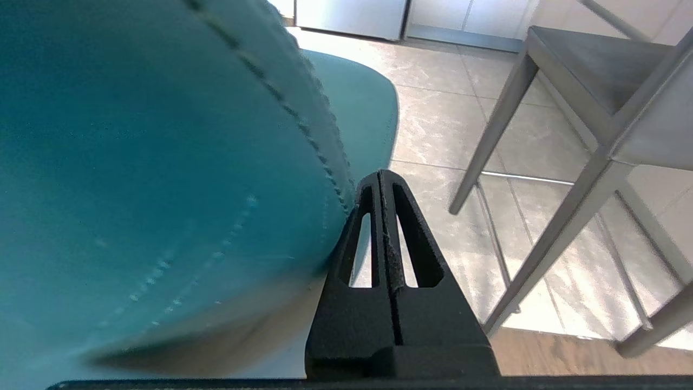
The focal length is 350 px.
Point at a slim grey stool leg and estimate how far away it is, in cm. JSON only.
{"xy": [523, 73], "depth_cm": 82.8}
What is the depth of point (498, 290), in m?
0.965
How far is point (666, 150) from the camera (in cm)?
47.8
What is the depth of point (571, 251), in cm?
110.3
